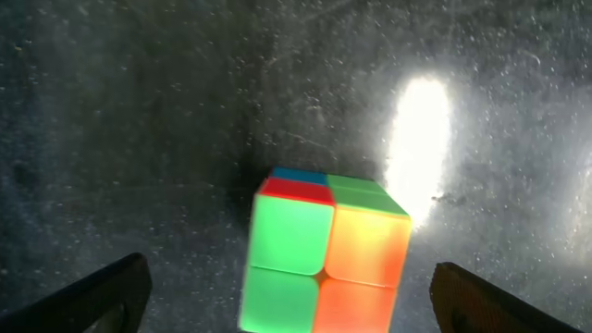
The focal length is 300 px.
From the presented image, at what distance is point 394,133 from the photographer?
0.14 meters

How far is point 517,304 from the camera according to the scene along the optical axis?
7.0cm

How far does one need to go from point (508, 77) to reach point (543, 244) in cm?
8.3

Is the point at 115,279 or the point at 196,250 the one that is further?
the point at 196,250

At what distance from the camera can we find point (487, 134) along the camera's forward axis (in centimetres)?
14.0

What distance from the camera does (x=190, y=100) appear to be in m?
0.15

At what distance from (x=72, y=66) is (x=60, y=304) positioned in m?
0.13

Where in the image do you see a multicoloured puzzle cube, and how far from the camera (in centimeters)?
[324,252], 10.0 centimeters

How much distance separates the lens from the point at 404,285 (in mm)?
155

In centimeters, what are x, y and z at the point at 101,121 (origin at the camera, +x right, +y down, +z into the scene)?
(-9.6, -2.4, 14.9)

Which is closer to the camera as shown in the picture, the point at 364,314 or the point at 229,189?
the point at 364,314

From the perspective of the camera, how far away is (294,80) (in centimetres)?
14.2

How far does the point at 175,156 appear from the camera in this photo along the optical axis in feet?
0.49

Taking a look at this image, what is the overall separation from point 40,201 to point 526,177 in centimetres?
24.5

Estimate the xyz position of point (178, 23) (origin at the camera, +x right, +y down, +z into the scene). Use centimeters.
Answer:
(-5.4, -6.8, 14.0)

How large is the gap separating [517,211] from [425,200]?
4.4cm

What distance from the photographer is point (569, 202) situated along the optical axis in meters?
0.14

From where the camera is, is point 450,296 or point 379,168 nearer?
point 450,296
